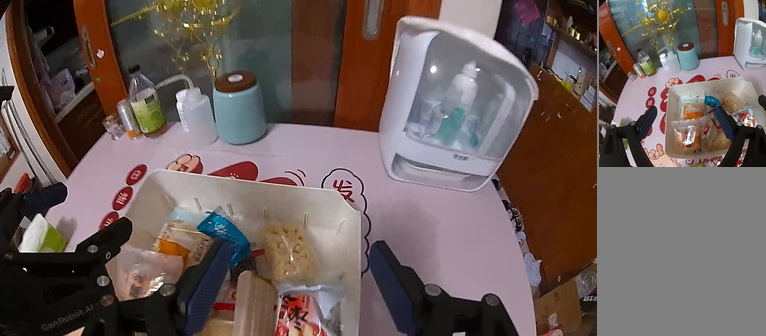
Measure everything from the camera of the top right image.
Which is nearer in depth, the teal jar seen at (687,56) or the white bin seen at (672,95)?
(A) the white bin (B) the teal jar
A
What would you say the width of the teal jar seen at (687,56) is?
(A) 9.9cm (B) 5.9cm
A
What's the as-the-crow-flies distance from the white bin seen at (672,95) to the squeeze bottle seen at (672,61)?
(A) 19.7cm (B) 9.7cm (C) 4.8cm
A
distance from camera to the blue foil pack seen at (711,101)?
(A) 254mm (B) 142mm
A
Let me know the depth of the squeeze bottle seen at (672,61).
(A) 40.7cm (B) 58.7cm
A
